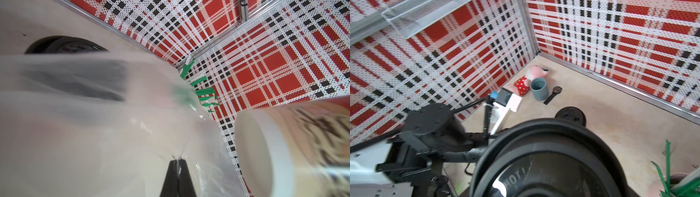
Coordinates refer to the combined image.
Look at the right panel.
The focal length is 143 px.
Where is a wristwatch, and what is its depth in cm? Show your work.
Position in the image: (555, 93)
Edges: (543, 103), (560, 87)
Apparent size = sqrt((560 - 543)**2 + (103 - 87)**2) = 23 px
Real size ~ 11.2 cm
Distance = focal length * real size / apparent size = 143 * 11.2 / 23 = 69.6 cm
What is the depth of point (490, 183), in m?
0.07
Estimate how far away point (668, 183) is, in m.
0.31
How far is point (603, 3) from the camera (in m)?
0.49
